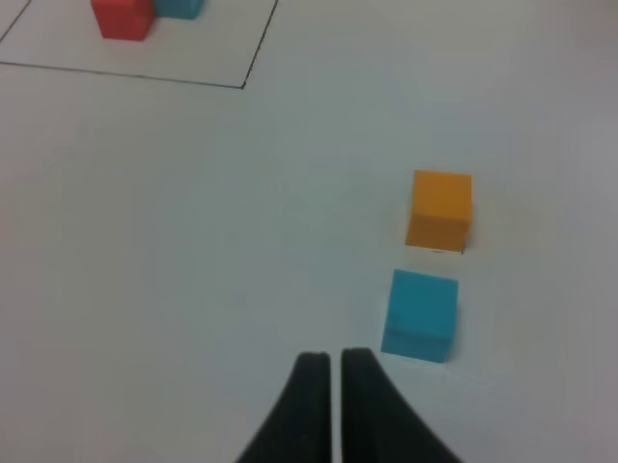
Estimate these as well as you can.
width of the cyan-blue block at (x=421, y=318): 40 millimetres
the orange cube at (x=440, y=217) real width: 40 millimetres
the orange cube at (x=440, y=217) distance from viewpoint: 393 millimetres
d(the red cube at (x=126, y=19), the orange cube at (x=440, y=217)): 347 millimetres
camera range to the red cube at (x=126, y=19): 537 millimetres
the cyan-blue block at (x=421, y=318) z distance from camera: 351 millimetres
